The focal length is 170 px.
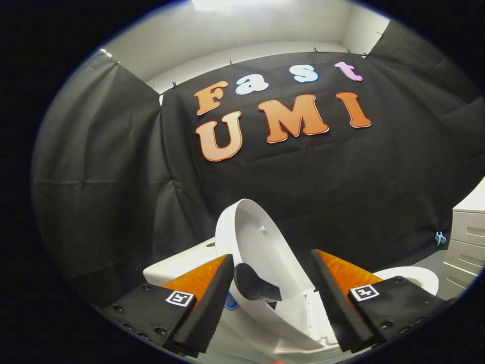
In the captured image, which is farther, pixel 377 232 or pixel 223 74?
pixel 223 74

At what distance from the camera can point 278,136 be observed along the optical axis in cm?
90.4

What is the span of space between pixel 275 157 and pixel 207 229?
27.62 inches

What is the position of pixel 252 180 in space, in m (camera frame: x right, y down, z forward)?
(0.055, -0.012, 0.935)

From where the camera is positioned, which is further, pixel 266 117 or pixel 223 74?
pixel 223 74

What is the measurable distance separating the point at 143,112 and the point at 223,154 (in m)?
0.849

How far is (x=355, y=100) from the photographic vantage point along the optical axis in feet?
2.592

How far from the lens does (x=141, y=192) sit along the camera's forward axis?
0.946m

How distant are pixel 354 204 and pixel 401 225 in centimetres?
40.5

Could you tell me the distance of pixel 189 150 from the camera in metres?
1.145

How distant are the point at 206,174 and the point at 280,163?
18.72 inches

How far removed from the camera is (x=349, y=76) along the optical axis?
814mm

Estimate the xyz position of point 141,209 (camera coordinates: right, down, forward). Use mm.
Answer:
(-657, 185, 911)

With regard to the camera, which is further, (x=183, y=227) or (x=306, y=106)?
(x=183, y=227)

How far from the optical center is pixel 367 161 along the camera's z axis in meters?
0.744

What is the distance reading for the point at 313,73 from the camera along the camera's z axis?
2.929 feet

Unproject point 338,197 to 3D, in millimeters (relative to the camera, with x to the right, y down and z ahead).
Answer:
(510, 95, 774)

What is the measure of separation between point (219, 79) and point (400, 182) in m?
1.578

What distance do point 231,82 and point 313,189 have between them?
1.082 metres

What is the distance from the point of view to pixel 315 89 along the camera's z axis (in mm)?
878

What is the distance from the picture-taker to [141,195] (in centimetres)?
94.2
